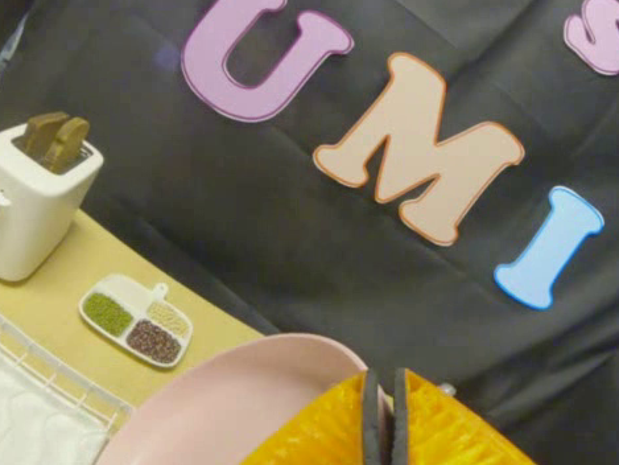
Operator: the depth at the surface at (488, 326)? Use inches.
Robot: 33.5 in.
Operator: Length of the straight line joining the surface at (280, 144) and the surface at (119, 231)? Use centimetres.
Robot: 41.3 cm.
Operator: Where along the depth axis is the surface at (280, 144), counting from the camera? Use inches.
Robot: 31.5 in.
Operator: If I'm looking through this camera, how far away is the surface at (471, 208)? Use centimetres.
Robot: 80.3 cm.
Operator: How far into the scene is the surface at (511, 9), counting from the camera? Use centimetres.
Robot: 70.5 cm.
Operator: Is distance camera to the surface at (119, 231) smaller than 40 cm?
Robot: No.
